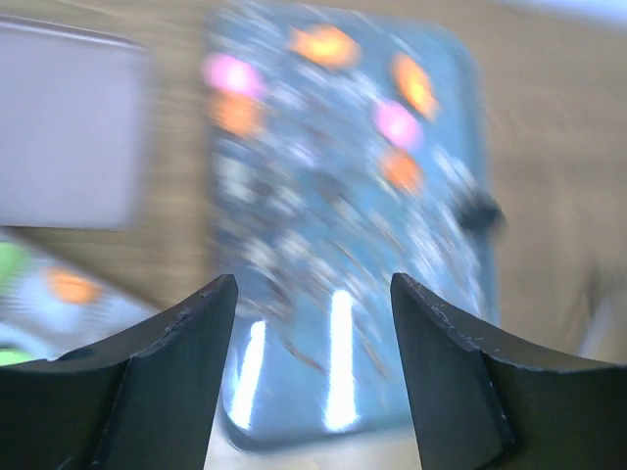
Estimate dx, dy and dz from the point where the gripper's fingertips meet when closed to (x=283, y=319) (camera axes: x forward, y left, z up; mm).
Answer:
(229, 31, -63)

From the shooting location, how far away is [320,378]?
0.383 metres

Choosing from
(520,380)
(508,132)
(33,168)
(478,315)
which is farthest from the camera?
(508,132)

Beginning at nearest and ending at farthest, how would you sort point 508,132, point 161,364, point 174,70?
point 161,364 → point 174,70 → point 508,132

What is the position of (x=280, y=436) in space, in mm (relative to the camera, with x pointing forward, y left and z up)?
(368, 35, -192)

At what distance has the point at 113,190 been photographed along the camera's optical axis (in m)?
0.351

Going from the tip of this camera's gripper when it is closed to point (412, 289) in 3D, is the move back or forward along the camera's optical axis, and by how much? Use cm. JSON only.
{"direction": "back", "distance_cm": 2.2}

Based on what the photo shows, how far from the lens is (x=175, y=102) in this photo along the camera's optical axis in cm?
37.8

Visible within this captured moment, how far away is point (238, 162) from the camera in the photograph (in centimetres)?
38.3

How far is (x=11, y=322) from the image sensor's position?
0.296 meters

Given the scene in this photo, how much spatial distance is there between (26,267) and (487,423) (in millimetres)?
357

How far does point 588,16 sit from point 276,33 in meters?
0.474

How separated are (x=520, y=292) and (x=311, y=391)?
0.286 metres

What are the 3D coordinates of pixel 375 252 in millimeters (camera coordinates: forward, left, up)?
(413, -63, -15)

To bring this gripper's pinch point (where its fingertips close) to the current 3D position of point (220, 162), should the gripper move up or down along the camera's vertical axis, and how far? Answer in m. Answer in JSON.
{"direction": "up", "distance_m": 0.093}

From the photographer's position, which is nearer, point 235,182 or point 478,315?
point 235,182

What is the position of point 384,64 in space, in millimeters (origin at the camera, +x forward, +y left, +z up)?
(443, -79, 202)

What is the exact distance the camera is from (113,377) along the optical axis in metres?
0.063

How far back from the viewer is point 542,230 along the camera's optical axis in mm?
490

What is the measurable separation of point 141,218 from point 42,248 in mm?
82

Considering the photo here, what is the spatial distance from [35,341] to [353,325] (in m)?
0.278

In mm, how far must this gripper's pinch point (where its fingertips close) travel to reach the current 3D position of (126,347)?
79

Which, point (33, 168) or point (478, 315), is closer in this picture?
point (33, 168)

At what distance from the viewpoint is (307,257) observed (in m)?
0.391

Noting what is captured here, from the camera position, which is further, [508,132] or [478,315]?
[508,132]

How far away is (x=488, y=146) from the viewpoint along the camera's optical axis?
0.481 metres

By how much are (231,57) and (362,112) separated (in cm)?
15.1
